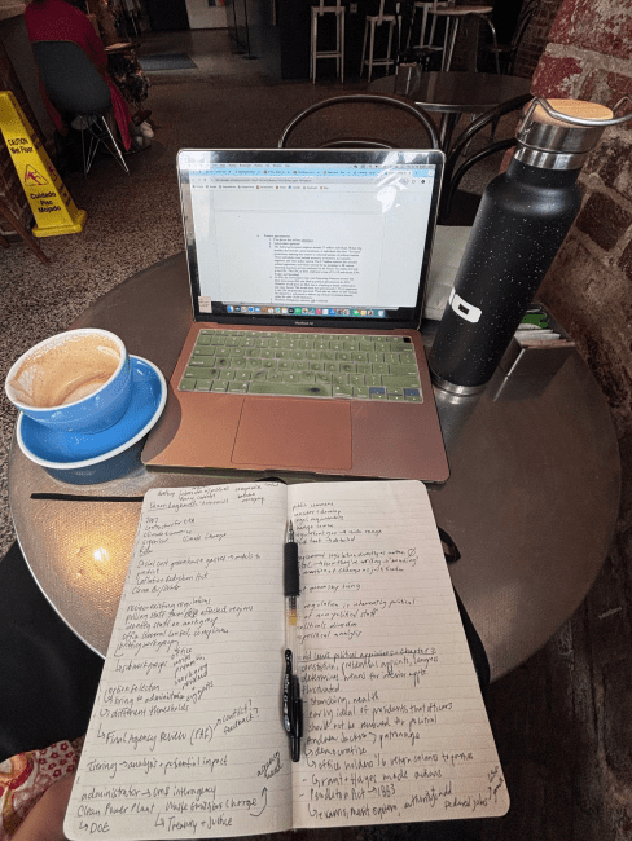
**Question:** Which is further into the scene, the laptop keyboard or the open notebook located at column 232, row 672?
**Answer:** laptop keyboard

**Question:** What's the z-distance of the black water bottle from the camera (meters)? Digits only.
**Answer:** 0.426

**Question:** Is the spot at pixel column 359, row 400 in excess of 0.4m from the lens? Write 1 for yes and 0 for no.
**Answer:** 1

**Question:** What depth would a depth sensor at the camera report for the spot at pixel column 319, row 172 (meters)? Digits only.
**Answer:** 0.511

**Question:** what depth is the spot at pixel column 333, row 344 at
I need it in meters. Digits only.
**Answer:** 0.577

